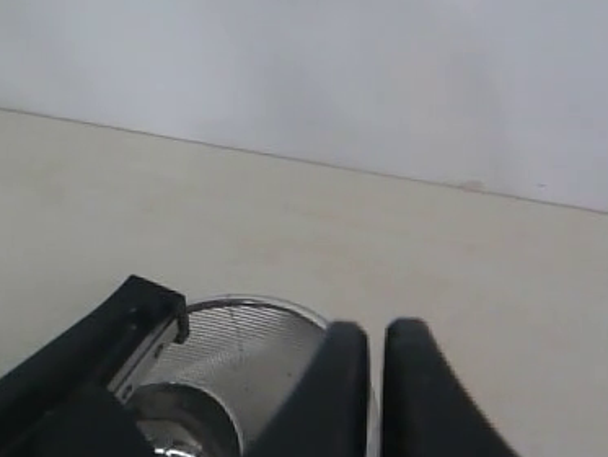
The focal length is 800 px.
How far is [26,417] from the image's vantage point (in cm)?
21.8

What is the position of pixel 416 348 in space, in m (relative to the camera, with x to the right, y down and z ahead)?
(0.015, 0.016, 0.105)

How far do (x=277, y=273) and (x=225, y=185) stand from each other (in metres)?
0.137

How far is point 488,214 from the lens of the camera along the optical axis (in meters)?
0.592

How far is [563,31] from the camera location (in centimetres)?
45.9

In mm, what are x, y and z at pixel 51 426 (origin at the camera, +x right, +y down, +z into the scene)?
(-63, 49, 215)

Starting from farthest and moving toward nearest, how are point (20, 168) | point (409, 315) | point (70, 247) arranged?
point (20, 168), point (70, 247), point (409, 315)

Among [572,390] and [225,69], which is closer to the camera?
[572,390]

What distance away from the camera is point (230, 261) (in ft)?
2.130

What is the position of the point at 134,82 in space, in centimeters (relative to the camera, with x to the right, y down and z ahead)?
(-15.8, -13.8, 76.6)

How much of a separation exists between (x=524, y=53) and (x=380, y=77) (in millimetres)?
121

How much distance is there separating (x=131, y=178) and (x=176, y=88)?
0.105 m

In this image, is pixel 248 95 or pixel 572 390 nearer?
pixel 572 390

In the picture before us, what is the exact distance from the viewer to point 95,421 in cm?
21.4

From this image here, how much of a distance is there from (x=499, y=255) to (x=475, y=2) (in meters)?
0.181

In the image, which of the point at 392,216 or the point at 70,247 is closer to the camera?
the point at 392,216

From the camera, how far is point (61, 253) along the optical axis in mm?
731

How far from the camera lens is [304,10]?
567mm

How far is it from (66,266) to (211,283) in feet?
0.497

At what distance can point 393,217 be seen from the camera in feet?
2.049

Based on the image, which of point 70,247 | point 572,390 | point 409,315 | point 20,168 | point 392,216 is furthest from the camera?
point 20,168

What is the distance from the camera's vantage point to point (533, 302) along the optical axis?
520mm

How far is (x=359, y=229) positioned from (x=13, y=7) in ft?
1.343
